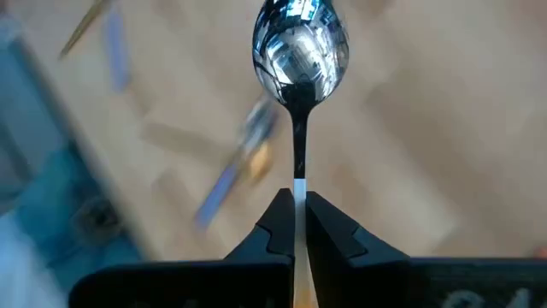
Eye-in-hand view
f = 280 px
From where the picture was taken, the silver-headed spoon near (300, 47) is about 9 centimeters away.
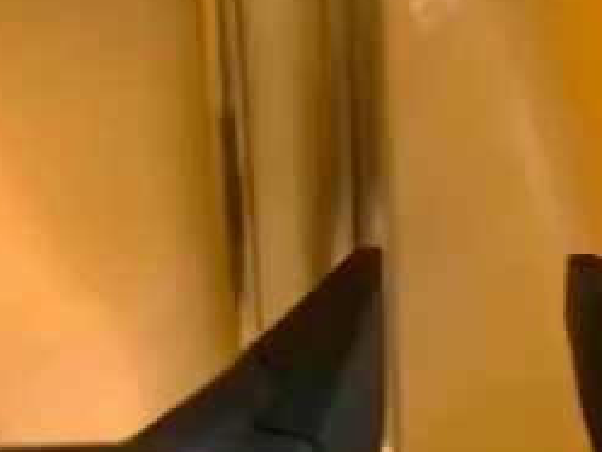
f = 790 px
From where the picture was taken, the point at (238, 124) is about 13 centimeters away.
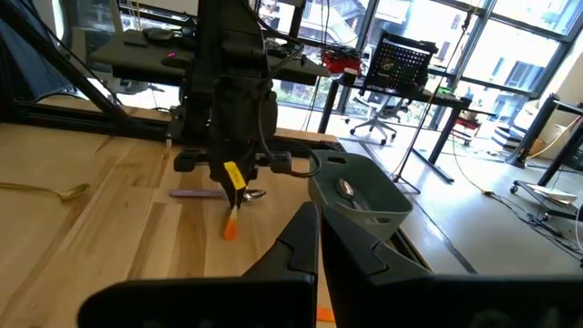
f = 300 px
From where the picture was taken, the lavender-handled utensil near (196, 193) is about 52 centimeters away.
